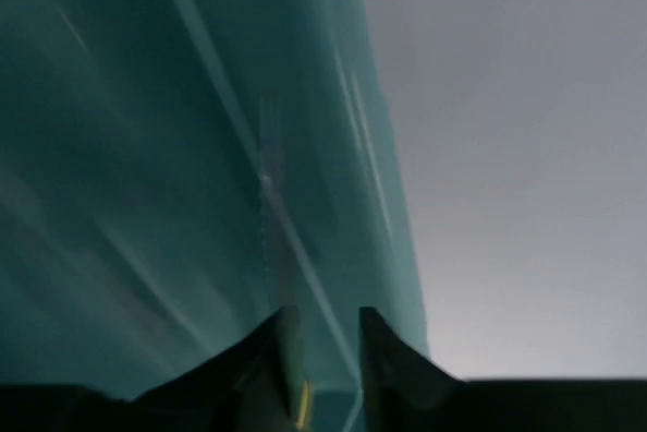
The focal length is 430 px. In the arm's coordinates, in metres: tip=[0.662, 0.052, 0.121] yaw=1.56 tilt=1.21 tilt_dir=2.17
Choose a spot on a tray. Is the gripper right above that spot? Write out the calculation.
Tray: pixel (131, 215)
Spot straight below the gripper: (208, 289)
Gap right in the picture ~ -0.022 m
Gap up in the picture ~ 0.034 m
Picture right, in the arm's axes = (cos(yaw), sin(yaw)) = (cos(1.56), sin(1.56)) = (0.011, 1.000)
Picture up, in the arm's axes = (-sin(yaw), cos(yaw)) = (-1.000, 0.011)
Move = gap right * picture right + gap up * picture up = -0.022 * (0.011, 1.000) + 0.034 * (-1.000, 0.011) = (-0.034, -0.022) m
New position = tip + move = (0.662, 0.052) + (-0.034, -0.022) = (0.628, 0.030) m
Distance to move = sqrt((-0.034)**2 + (-0.022)**2) = 0.040 m
Lined up (within 0.02 m)? 0.040 >= 0.02, so no
